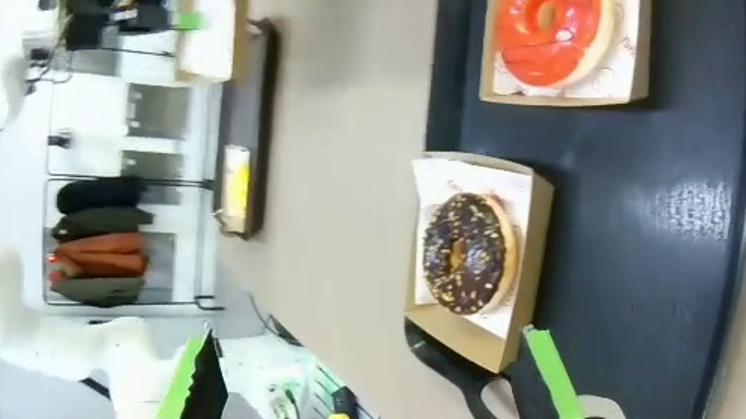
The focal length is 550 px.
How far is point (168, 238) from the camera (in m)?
4.310
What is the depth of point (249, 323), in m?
3.705
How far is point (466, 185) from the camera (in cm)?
41.9
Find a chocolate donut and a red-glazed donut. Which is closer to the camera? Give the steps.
Chocolate donut: at (469, 265), depth ≈ 40.2 cm
Red-glazed donut: at (553, 20), depth ≈ 32.7 cm
Compare the depths: 32.7 < 40.2
Closer: red-glazed donut
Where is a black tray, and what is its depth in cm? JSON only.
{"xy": [652, 177], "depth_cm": 29.7}
